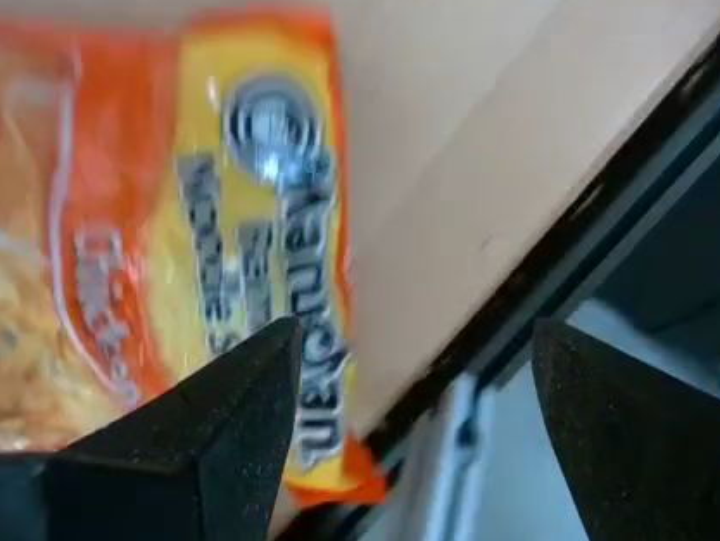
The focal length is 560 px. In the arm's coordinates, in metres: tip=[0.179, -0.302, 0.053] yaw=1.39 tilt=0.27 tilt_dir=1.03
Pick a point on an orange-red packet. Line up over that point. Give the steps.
Orange-red packet: pixel (101, 235)
Going straight down, the gripper lands at: (345, 219)
Offset right in the picture ≈ -0.057 m
Offset up in the picture ≈ 0.019 m, after correcting for the viewing angle (in raw pixels, the point is below the landing spot)
Picture right, in the arm's axes = (cos(yaw), sin(yaw)) = (cos(1.39), sin(1.39)) = (0.180, 0.984)
Picture up, in the arm's axes = (-sin(yaw), cos(yaw)) = (-0.984, 0.180)
Move = offset right × picture right + offset up × picture up = -0.057 × (0.180, 0.984) + 0.019 × (-0.984, 0.180) = (-0.029, -0.053) m
Target = tip + move = (0.179, -0.302) + (-0.029, -0.053) = (0.150, -0.355) m
Distance to move = √((-0.029)² + (-0.053)²) = 0.060 m
Lined up before moving (within 0.02 m)? 0.060 ≥ 0.02, so no
